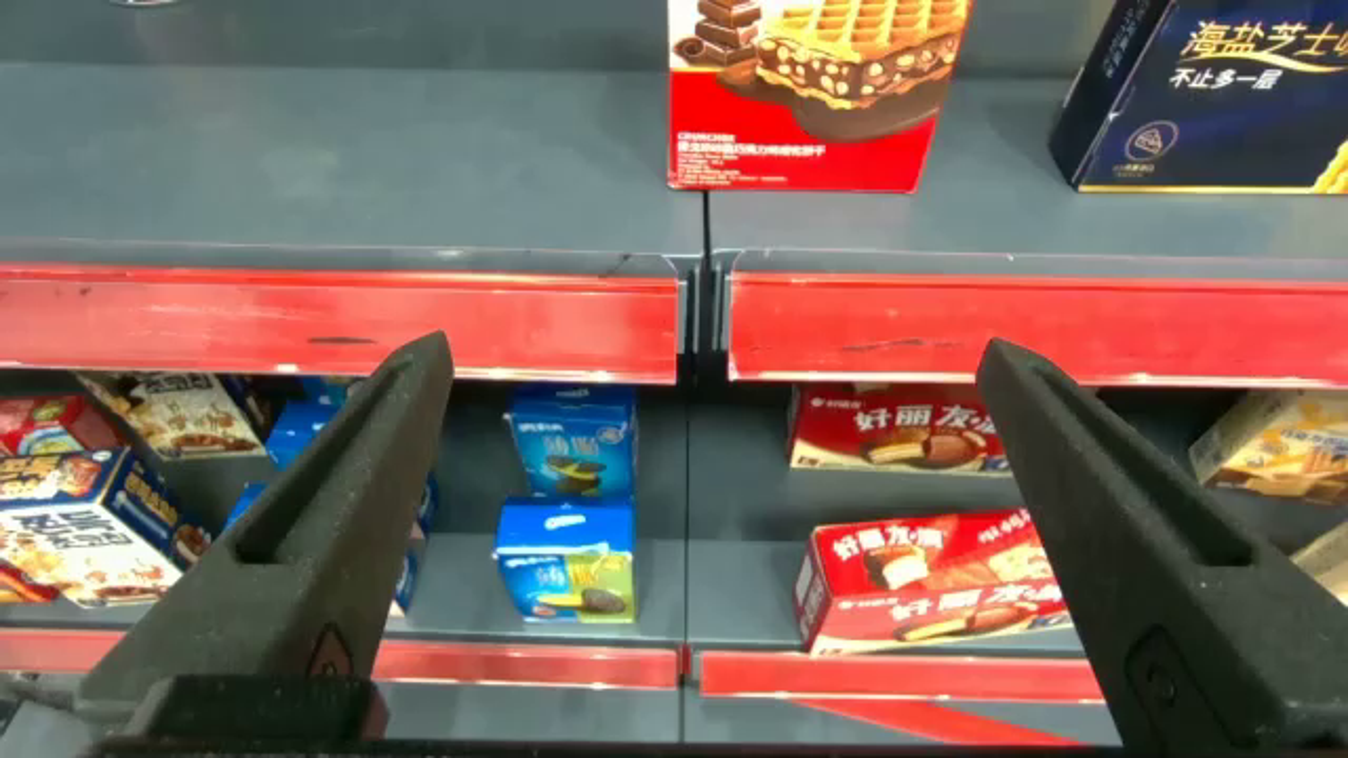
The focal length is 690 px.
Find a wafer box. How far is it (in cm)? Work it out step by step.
Pixel: (807, 76)
Endpoints: (670, 95), (944, 95)
Size in the image = 944 - 670 = 274 px
Actual size ~ 9.6 cm
Distance from the camera = focal length * actual size / size in the image = 690 * 9.6 / 274 = 24.2 cm
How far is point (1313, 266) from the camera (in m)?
0.241
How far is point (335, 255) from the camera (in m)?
0.254
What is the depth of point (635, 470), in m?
0.620
